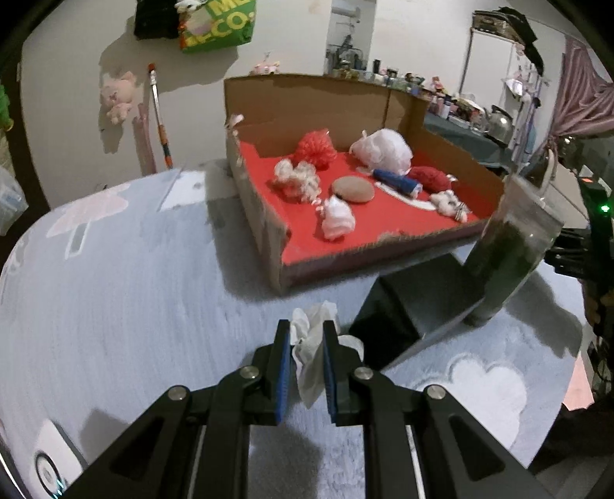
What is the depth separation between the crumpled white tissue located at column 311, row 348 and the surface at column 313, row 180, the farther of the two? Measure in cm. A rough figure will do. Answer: Around 16 cm deeper.
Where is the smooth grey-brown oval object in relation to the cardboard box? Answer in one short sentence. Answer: The oval object is inside the cardboard box, on its red bottom.
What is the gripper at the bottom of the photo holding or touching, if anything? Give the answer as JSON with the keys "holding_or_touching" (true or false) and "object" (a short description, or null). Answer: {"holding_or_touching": true, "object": "crumpled white tissue"}
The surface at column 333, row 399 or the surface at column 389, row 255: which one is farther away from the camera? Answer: I think the surface at column 389, row 255.
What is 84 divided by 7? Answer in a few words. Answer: It is 12.
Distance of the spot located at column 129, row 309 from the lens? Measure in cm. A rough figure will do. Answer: Roughly 15 cm.
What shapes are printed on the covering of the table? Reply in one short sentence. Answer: The table covering has pale cloud shapes on a grey-blue background.
